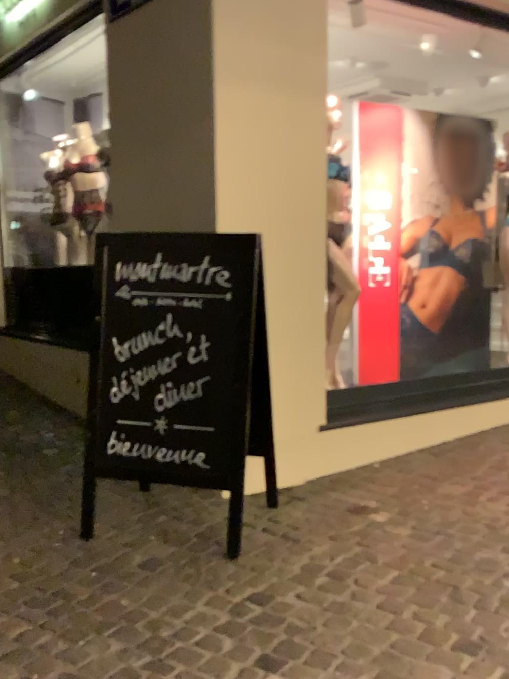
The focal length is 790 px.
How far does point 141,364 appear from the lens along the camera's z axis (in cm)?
318

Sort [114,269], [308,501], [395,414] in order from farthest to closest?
[395,414], [308,501], [114,269]

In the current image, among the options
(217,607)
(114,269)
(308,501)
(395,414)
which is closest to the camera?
(217,607)

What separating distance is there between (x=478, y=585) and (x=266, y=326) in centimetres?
154

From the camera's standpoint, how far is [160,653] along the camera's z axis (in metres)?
2.33

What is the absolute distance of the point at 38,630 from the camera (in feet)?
8.09

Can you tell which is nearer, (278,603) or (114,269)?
(278,603)

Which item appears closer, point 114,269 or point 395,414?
point 114,269

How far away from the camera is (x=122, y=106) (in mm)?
3983

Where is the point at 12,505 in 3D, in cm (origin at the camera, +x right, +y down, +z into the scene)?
(-110, 75, 356)

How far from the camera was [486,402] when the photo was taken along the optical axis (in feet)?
16.0

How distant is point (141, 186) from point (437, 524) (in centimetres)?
214

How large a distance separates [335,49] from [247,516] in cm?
306

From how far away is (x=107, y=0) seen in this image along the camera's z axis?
13.9 feet

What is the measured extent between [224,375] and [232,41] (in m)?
1.53

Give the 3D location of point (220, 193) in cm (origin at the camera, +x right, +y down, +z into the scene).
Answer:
(-15, -64, 355)

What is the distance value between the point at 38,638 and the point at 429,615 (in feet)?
4.09

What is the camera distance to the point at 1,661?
7.50 feet

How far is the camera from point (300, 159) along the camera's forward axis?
12.6ft

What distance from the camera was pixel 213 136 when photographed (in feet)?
11.5

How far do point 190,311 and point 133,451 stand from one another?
0.61 m

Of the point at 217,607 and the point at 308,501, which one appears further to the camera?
the point at 308,501

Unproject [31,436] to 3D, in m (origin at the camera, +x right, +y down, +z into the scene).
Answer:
(-1.30, 0.57, 4.61)
